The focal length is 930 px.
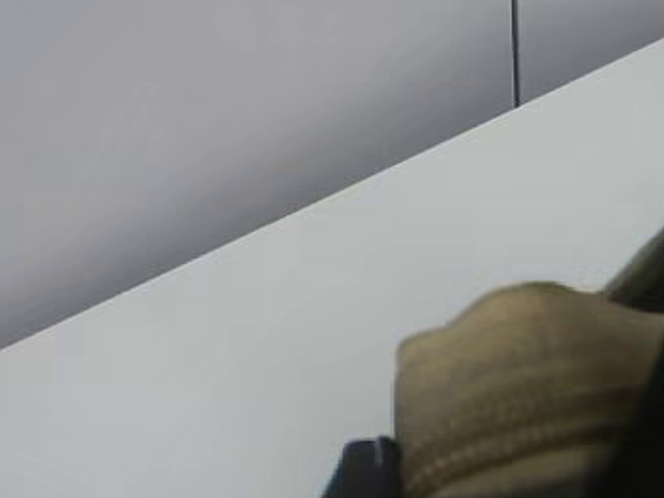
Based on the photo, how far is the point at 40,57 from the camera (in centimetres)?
45.2

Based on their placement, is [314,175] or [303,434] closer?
[303,434]

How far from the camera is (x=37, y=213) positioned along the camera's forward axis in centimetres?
49.1

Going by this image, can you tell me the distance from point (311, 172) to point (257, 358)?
160mm

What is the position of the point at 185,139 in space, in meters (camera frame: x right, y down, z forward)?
(-0.079, -0.059, 0.512)

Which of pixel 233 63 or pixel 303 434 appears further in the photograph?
pixel 233 63

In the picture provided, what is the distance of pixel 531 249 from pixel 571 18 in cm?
21.6

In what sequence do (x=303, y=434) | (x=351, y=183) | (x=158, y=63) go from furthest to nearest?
1. (x=351, y=183)
2. (x=158, y=63)
3. (x=303, y=434)

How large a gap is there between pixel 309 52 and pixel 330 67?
0.017 m

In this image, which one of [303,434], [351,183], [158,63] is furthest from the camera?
[351,183]

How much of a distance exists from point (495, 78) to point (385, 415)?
287 millimetres

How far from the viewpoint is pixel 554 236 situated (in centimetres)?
46.7

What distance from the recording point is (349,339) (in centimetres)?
43.9

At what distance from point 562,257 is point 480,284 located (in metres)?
0.043

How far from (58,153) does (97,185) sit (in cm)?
2.9

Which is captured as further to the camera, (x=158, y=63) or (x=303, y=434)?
(x=158, y=63)

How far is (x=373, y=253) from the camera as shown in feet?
1.593

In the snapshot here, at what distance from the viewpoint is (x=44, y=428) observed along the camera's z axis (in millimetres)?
435

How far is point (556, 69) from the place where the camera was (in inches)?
24.50

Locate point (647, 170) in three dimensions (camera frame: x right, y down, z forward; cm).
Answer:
(17.0, -4.2, 49.5)

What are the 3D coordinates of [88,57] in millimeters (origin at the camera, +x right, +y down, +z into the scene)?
(-117, -92, 463)

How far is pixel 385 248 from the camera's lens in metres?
0.488

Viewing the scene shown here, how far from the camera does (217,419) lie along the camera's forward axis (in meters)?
0.417
